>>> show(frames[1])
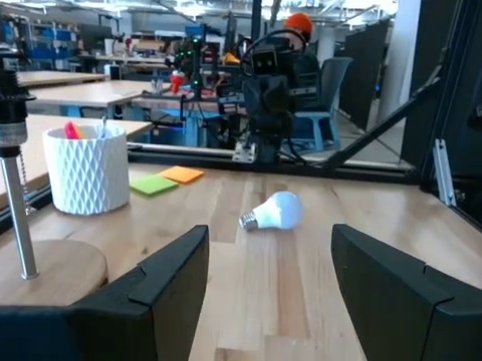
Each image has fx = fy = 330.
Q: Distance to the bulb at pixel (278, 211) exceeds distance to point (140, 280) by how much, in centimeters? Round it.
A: 42
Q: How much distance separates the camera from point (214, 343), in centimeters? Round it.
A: 29
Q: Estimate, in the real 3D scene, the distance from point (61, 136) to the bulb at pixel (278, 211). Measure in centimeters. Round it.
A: 37
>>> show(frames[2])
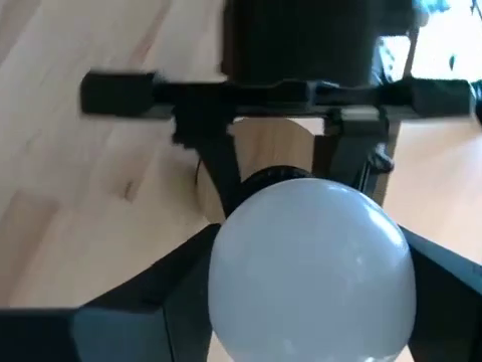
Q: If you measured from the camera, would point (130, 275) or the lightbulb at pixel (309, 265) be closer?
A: lightbulb at pixel (309, 265)
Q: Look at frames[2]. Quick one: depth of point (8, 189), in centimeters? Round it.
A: 26
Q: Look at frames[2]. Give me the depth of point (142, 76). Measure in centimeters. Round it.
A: 14
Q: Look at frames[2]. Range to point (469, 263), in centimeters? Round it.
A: 7
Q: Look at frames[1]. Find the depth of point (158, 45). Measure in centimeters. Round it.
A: 490
